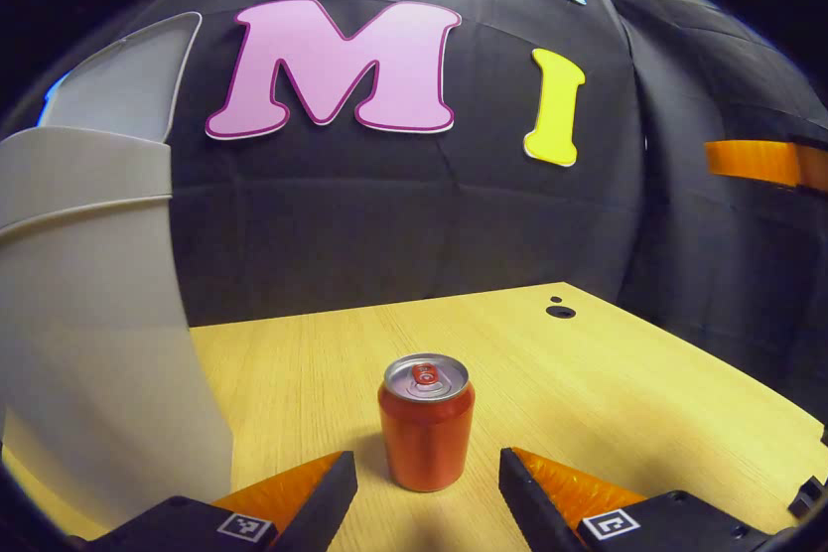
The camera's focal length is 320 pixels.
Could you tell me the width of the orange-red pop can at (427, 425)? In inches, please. 2.4
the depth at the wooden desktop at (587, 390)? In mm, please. 360
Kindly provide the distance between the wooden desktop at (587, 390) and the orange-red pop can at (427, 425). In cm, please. 26.8
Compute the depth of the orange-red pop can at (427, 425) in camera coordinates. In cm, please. 19.0
